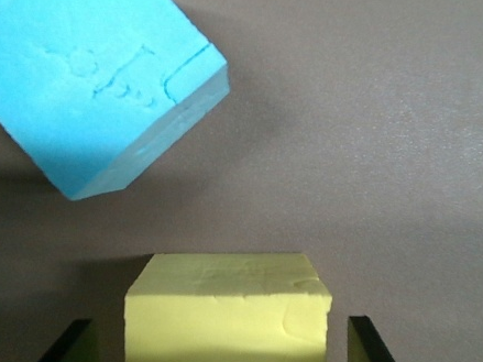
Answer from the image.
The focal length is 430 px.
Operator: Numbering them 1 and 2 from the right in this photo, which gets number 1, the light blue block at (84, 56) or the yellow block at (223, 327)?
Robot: The yellow block
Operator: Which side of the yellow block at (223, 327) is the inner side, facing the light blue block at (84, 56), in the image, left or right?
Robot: Left
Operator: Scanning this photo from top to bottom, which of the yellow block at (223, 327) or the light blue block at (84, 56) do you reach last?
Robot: The yellow block
